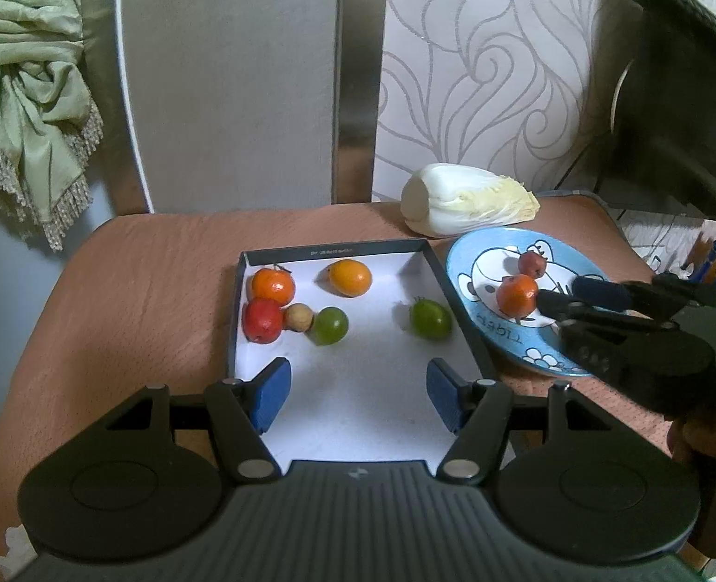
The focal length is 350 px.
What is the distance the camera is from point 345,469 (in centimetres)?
6.1

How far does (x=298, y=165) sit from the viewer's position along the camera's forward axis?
0.441 meters

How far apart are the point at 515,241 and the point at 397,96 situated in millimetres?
268

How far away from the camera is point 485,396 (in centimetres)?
9.1

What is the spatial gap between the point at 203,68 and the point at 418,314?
1.216 feet

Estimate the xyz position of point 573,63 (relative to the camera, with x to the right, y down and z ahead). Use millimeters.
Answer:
(376, -395, 421)

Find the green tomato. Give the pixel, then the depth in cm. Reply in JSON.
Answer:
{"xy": [430, 320], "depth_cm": 26.5}

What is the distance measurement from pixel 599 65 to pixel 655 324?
23.68 inches

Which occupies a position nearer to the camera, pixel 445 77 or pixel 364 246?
pixel 364 246

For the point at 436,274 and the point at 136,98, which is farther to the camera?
the point at 136,98

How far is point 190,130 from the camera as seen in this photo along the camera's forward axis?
37.5 cm

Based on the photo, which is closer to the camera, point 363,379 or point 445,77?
point 363,379

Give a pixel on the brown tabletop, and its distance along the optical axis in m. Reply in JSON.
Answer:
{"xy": [128, 295], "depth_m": 0.294}

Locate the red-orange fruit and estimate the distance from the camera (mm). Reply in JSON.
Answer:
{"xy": [517, 295], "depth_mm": 277}

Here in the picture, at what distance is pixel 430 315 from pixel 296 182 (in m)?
0.291

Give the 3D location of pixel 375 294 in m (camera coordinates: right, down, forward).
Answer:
(0.016, 0.003, 0.311)

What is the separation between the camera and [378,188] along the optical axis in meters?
0.546

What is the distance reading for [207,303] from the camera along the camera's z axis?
0.294 meters

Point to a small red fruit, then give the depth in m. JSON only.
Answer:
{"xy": [531, 265], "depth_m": 0.323}

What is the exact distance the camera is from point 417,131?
490 millimetres

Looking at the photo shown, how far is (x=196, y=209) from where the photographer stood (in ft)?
1.483
